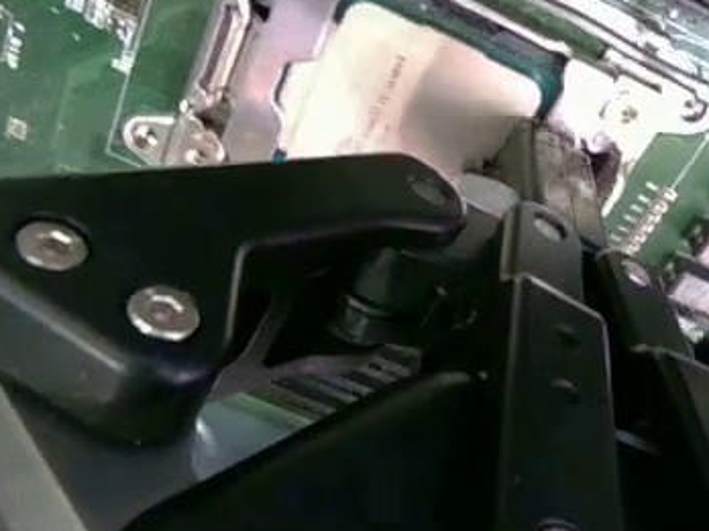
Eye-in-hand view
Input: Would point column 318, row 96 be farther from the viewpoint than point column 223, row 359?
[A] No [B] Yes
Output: B
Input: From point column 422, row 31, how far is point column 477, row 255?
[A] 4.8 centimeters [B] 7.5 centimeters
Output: A
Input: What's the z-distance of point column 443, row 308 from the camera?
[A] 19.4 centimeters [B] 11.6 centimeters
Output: B
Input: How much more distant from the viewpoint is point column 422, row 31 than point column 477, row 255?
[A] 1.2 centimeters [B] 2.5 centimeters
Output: B
